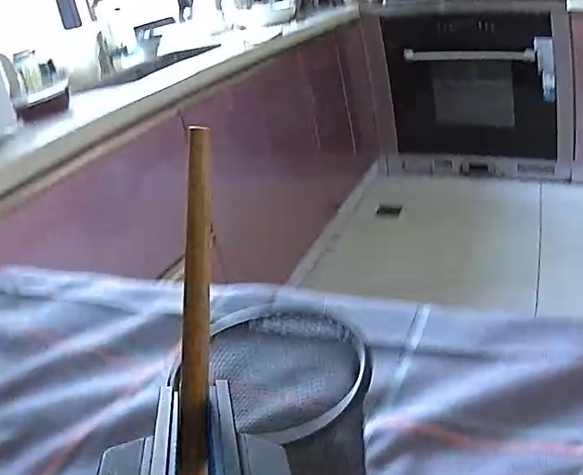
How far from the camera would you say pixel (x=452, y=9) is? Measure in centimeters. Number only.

198.1

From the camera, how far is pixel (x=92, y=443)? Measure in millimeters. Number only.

305

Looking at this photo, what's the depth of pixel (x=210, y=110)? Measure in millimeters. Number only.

1211

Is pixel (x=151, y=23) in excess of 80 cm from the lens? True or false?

true

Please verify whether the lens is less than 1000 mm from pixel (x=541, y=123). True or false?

false

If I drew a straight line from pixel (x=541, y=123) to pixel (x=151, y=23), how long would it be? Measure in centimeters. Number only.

167.2

